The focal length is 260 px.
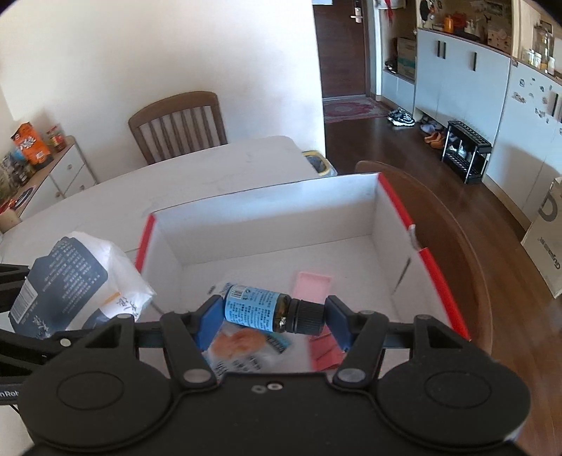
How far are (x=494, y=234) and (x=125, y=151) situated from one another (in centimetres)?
207.2

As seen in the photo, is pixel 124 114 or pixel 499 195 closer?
pixel 124 114

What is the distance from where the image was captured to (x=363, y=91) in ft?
8.113

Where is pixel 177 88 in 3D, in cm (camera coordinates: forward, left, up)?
(92.4, 42.9, 65.1)

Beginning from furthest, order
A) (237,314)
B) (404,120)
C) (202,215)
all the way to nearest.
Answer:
(404,120)
(202,215)
(237,314)

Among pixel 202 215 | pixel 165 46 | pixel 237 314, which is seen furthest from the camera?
pixel 165 46

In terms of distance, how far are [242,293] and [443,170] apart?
6.418 ft

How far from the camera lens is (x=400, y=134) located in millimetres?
1930

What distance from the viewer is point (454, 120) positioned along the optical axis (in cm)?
145.9

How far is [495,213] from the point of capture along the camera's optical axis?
1257mm

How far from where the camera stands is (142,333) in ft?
0.259

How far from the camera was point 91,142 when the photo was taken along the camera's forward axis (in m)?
0.971

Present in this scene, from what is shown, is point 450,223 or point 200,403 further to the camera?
point 450,223

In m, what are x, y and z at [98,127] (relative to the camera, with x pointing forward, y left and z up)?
(0.929, 0.846, 0.536)

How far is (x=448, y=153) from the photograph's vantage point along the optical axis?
1.552 m

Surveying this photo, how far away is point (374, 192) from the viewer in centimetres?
27.8

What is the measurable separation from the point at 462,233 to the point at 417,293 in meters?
0.144

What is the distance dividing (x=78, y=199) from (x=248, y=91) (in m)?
0.824

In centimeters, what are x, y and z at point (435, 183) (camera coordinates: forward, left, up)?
(149.6, -104.9, 38.4)

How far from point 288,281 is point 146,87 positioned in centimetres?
107.3

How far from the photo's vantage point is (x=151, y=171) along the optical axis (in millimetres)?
543

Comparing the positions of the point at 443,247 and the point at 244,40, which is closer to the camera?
the point at 443,247

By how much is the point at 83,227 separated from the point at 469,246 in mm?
686
